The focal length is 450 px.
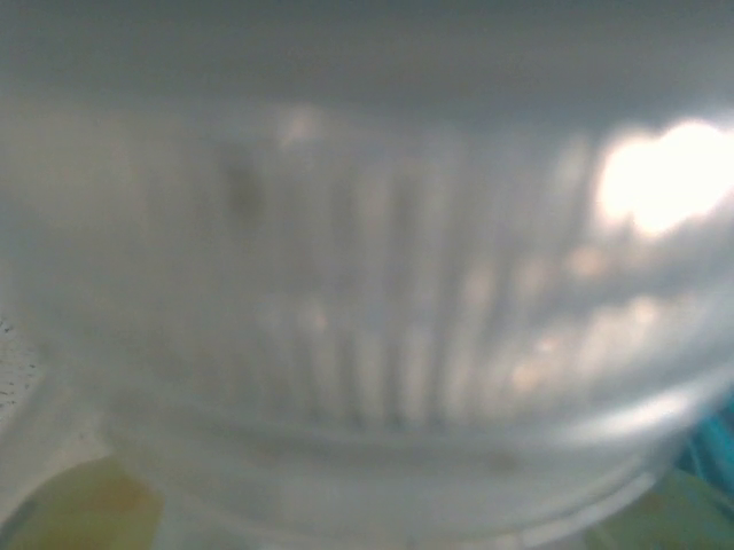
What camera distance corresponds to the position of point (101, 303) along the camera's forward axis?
0.135m

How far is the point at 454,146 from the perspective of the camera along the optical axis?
0.112 m
